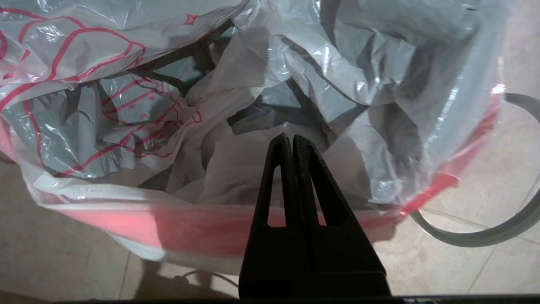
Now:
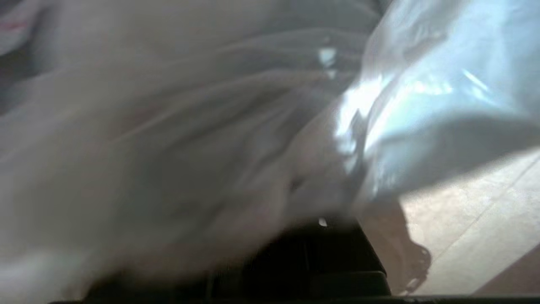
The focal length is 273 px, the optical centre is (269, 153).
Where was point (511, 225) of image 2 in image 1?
out of view
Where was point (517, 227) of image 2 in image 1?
out of view
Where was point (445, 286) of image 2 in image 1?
out of view
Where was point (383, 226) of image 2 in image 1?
out of view
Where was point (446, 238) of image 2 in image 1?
out of view
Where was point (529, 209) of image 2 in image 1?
out of view
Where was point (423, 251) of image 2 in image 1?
out of view
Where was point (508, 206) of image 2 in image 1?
out of view
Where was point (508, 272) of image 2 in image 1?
out of view
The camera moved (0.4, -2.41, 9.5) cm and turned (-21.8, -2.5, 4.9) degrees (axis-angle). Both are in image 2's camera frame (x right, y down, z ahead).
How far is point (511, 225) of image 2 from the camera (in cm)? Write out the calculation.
In image 1: out of view, so can't triangulate
Estimated depth ~ 49.1 cm
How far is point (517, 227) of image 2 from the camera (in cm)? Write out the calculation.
In image 1: out of view, so can't triangulate
Estimated depth ~ 49.4 cm
